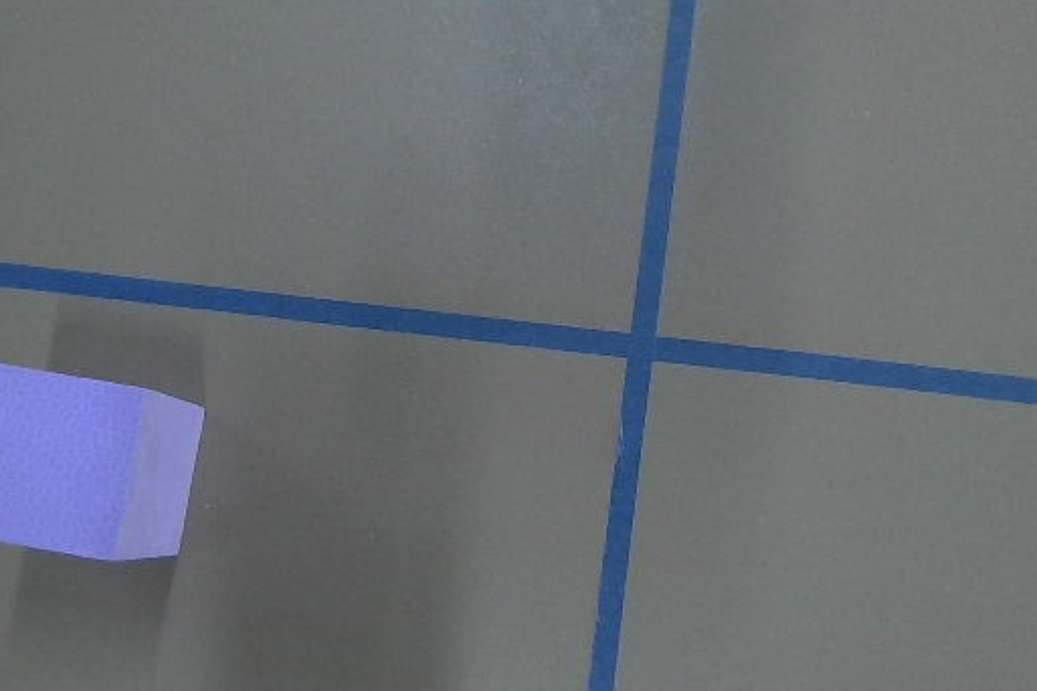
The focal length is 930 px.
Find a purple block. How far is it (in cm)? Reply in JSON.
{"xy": [75, 463], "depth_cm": 32.0}
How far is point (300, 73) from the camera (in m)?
0.388
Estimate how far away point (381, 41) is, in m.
0.387
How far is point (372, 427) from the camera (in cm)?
37.7
